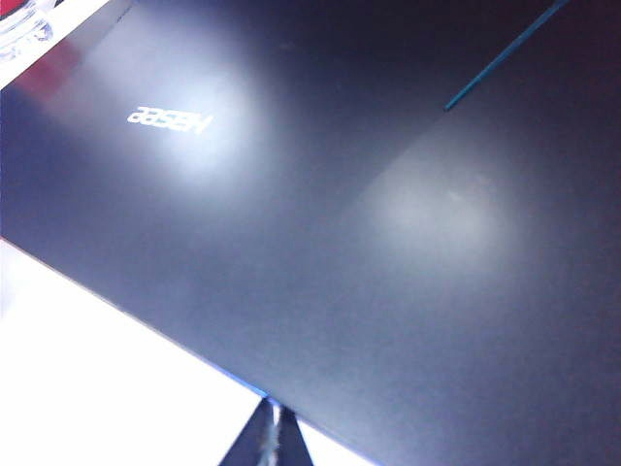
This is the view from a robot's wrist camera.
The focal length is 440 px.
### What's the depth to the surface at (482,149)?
12.1 cm

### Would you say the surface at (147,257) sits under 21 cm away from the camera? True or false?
true

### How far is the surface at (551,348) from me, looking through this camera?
8.5 cm

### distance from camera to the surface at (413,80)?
14.8 cm

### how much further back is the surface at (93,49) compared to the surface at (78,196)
8.6 cm

